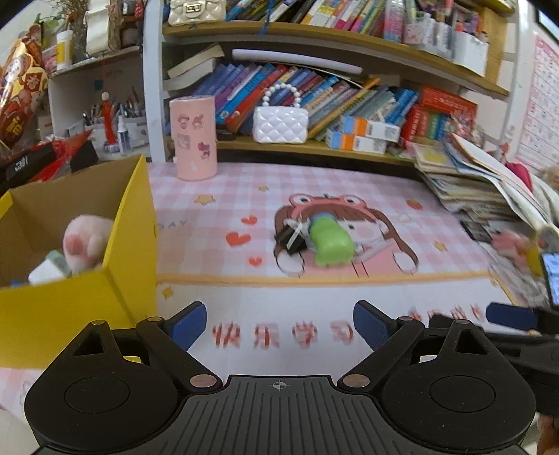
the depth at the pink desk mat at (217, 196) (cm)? About 44.4 cm from the camera.
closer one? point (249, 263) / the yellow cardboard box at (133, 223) The yellow cardboard box at (133, 223).
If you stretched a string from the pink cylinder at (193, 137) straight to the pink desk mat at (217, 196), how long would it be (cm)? My estimate is 12.3 cm.
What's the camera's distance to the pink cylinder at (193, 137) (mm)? About 434 mm from the camera.
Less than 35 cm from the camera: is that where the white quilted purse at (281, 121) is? No
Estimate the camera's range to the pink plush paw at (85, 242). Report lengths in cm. 21.9 cm from the camera.
